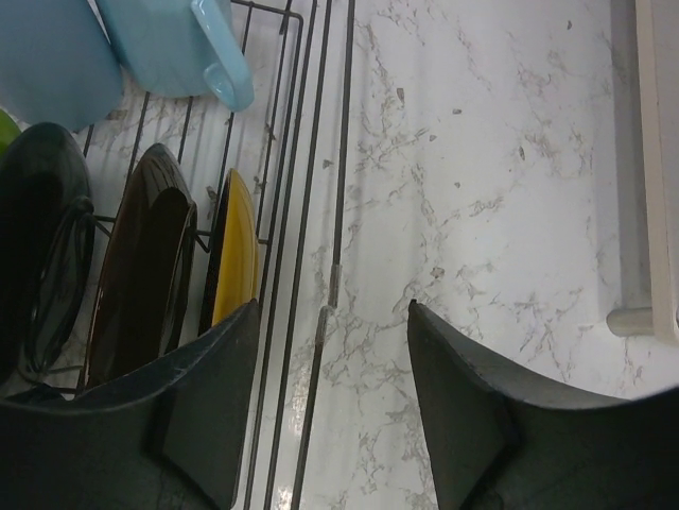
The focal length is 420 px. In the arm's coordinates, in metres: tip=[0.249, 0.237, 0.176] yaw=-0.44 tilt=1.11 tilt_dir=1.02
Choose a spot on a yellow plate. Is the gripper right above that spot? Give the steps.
Yellow plate: at (239, 266)
Where the gripper would land: (286, 335)
Gap right in the image ~ -0.033 m
Gap up in the image ~ 0.021 m
Image right, in the arm's axes = (cos(yaw), sin(yaw)) = (cos(-0.44), sin(-0.44)) = (0.905, -0.426)
Image up, in the arm's axes = (-sin(yaw), cos(yaw)) = (0.426, 0.905)
Move = gap right * image right + gap up * image up = -0.033 * (0.905, -0.426) + 0.021 * (0.426, 0.905) = (-0.021, 0.033) m
Goal = tip + move = (0.249, 0.237) + (-0.021, 0.033) = (0.228, 0.270) m
Length of the move = sqrt((-0.021)**2 + 0.033**2) = 0.039 m
Lined up (within 0.02 m)? 0.039 >= 0.02, so no
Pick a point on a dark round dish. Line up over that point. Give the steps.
Dark round dish: at (46, 204)
Where the gripper would land: (286, 335)
Gap right in the image ~ -0.116 m
Gap up in the image ~ 0.048 m
Image right, in the arm's axes = (cos(yaw), sin(yaw)) = (cos(-0.44), sin(-0.44)) = (0.905, -0.426)
Image up, in the arm's axes = (-sin(yaw), cos(yaw)) = (0.426, 0.905)
Move = gap right * image right + gap up * image up = -0.116 * (0.905, -0.426) + 0.048 * (0.426, 0.905) = (-0.085, 0.093) m
Goal = tip + move = (0.249, 0.237) + (-0.085, 0.093) = (0.164, 0.330) m
Length of the move = sqrt((-0.085)**2 + 0.093**2) = 0.126 m
Already lined up (within 0.02 m)? 0.126 >= 0.02, so no
